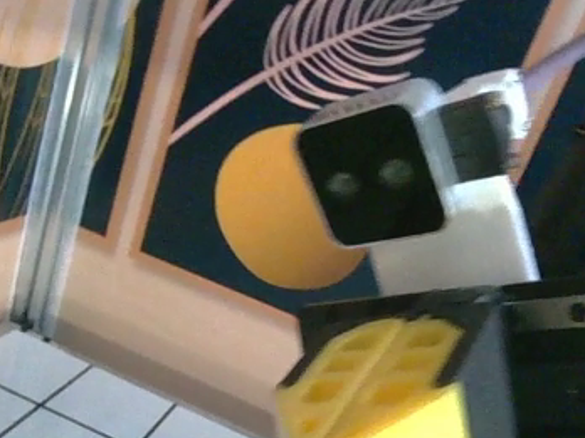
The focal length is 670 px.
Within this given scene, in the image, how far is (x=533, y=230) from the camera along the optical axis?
26.3cm

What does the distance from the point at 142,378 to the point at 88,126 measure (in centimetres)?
29.7

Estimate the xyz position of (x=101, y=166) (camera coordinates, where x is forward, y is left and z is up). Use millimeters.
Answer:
(752, 211, 56)

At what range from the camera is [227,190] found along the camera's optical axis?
0.723 meters

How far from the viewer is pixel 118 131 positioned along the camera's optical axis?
2.424ft

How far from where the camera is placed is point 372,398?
0.494 feet

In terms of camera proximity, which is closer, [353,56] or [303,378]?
[303,378]

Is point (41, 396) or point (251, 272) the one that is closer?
point (41, 396)

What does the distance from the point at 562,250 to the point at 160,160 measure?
548 mm

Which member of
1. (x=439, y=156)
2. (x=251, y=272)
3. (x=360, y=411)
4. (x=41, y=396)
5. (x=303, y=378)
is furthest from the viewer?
(x=251, y=272)

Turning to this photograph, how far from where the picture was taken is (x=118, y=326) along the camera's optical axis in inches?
30.91

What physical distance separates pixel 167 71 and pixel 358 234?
545 millimetres

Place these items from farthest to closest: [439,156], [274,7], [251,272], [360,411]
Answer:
[251,272] > [274,7] > [439,156] > [360,411]

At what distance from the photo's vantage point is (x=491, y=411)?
0.512 ft

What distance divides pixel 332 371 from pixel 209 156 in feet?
1.858

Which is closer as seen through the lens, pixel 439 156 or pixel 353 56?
pixel 439 156

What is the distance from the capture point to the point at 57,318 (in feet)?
2.637

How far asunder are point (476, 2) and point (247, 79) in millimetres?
232

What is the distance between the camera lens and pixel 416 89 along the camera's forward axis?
0.191 metres

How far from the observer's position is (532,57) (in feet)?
2.049

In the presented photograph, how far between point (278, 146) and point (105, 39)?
0.681 feet

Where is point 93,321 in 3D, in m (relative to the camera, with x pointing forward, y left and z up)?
(0.792, 0.237, -0.123)

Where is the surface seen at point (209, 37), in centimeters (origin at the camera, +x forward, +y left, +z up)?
(69.5, 8.3, 18.1)
